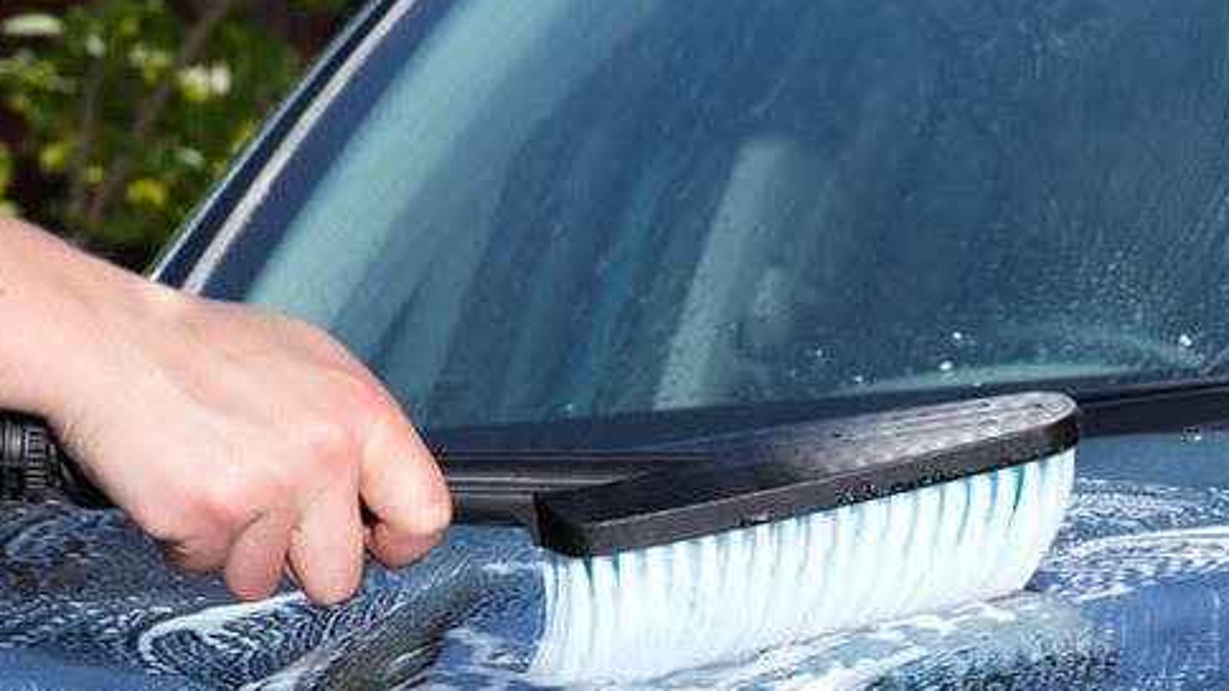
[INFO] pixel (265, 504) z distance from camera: 41.9in
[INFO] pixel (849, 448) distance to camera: 43.1in
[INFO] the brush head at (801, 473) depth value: 42.6in
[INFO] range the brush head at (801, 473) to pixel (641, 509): 2.3in
